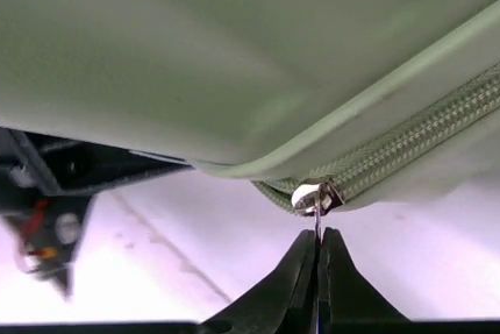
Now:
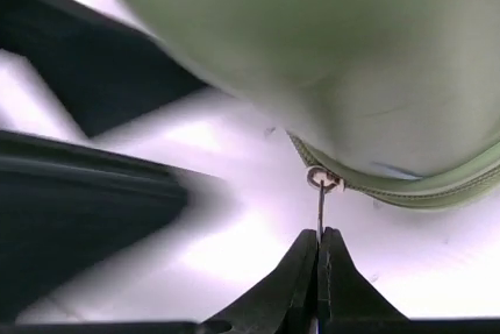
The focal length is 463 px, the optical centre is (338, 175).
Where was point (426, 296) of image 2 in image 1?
[447, 253]
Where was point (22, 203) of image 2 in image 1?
moved
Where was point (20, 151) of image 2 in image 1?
moved
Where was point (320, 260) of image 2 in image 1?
on the gripper
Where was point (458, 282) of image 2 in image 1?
[486, 243]
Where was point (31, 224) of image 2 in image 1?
moved
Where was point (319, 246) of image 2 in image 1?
on the gripper
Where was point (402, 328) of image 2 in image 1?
on the gripper
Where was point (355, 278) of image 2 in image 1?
on the gripper
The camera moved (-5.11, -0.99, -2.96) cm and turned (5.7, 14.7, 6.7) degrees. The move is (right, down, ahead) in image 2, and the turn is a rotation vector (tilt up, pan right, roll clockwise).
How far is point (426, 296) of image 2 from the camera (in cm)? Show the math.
In image 1: (447, 253)
Lens distortion: small
Corrected for the turn = (447, 253) rotated by (-5.7, -14.7, -6.7) degrees = (338, 292)
Disparity in x = 338 - 426 = -88 px
Pixels from centre = 338 - 338 = 0 px
Depth = (focal length * move right - pixels from centre * move ahead) / disparity = (463 * (-5.11) - 0 * (-2.96)) / (-88) = (-2365.93 - 0) / (-88) = -2365.93 / (-88) = 26.9 cm
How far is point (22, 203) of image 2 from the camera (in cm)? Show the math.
In image 1: it moved, so can't triangulate
Depth by eye ≈ 10.2 cm
